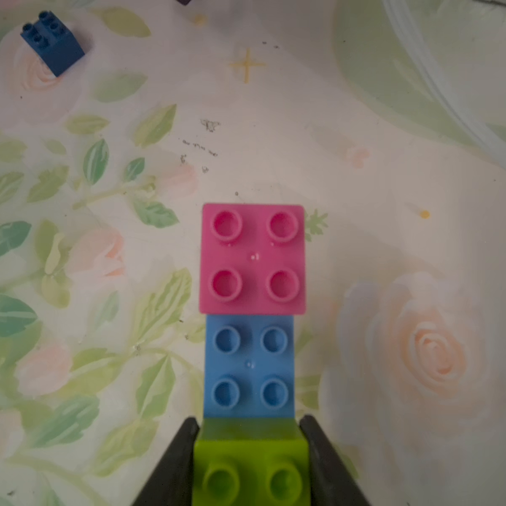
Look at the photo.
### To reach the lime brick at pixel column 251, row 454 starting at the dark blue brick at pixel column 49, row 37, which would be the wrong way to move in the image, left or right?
Left

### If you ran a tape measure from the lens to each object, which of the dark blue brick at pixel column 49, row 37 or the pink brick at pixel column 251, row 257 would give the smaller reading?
The pink brick

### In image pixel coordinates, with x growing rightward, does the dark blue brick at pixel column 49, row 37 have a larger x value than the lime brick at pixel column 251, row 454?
No

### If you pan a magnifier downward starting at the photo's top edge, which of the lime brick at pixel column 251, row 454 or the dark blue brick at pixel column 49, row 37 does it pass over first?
The dark blue brick

